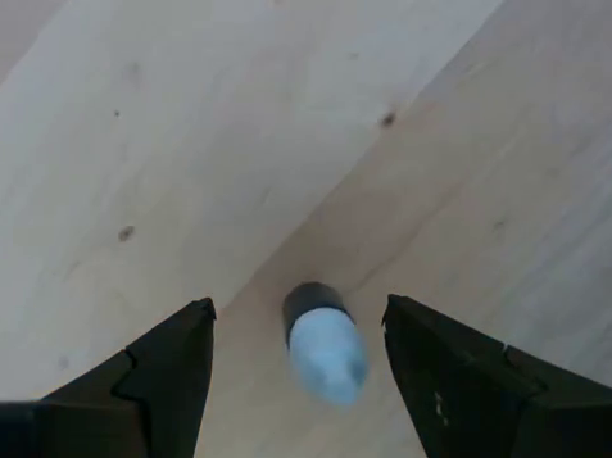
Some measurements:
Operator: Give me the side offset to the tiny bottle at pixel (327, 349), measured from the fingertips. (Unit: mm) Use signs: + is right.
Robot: 6
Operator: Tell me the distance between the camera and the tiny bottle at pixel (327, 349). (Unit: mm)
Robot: 92
